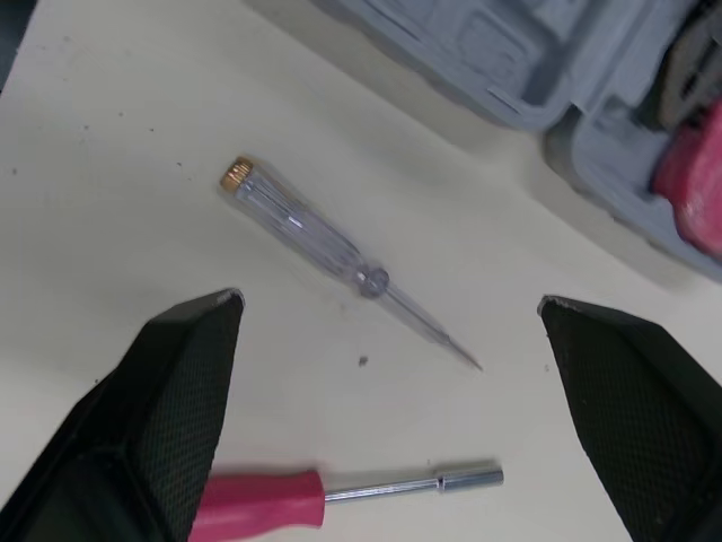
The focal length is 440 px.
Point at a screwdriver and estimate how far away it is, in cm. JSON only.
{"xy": [272, 202], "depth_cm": 15.0}
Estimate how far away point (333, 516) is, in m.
0.19
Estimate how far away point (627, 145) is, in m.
0.17
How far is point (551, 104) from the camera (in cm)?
14.4
